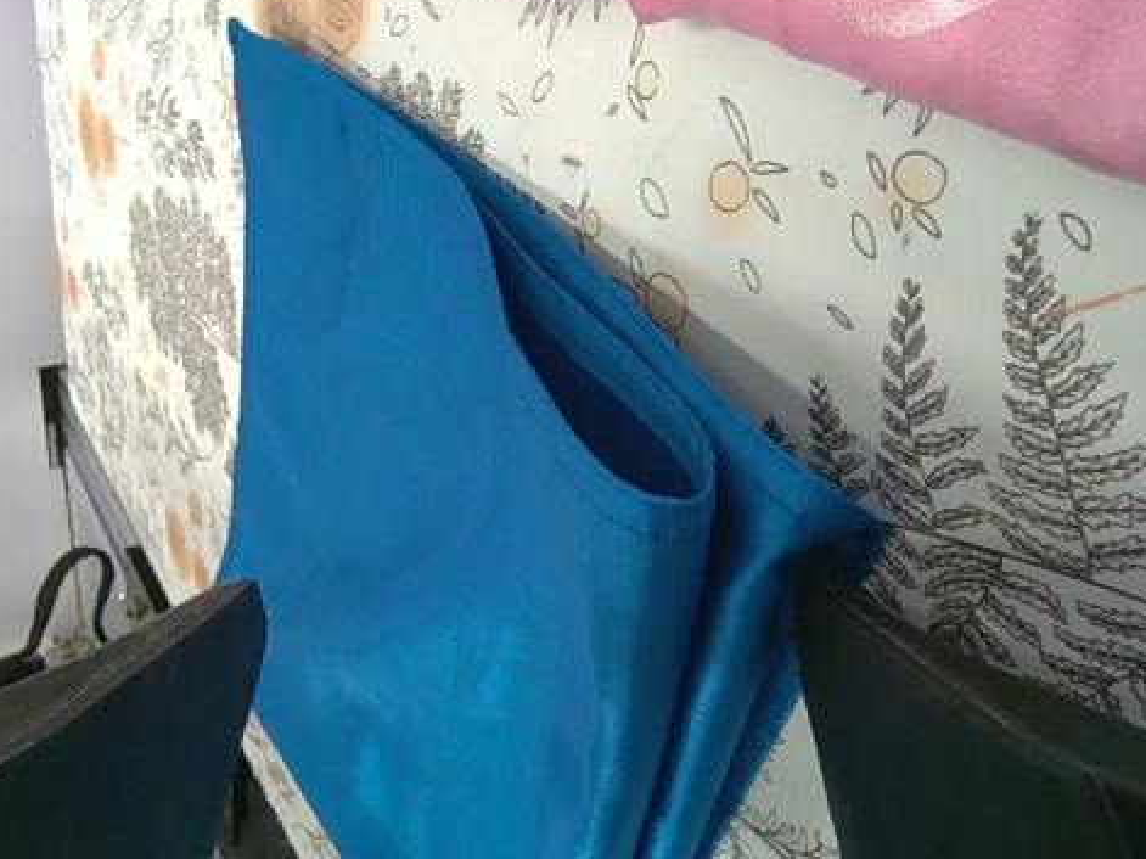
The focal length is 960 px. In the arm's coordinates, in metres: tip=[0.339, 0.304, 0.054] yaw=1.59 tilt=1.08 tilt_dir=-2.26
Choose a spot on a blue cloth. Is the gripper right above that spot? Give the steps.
Blue cloth: at (526, 553)
Spot straight below the gripper: (623, 577)
Offset right in the picture ~ -0.050 m
Offset up in the picture ~ -0.013 m, after correcting for the viewing angle (in raw pixels, the point is above the landing spot)
Picture right, in the arm's axes = (cos(yaw), sin(yaw)) = (cos(1.59), sin(1.59)) = (-0.019, 1.000)
Picture up, in the arm's axes = (-sin(yaw), cos(yaw)) = (-1.000, -0.019)
Move = offset right * picture right + offset up * picture up = -0.050 * (-0.019, 1.000) + (-0.013) * (-1.000, -0.019) = (0.014, -0.050) m
Target = tip + move = (0.339, 0.304) + (0.014, -0.050) = (0.353, 0.254) m
Distance to move = sqrt(0.014**2 + (-0.050)**2) = 0.052 m
Lined up (within 0.02 m)? 0.052 >= 0.02, so no
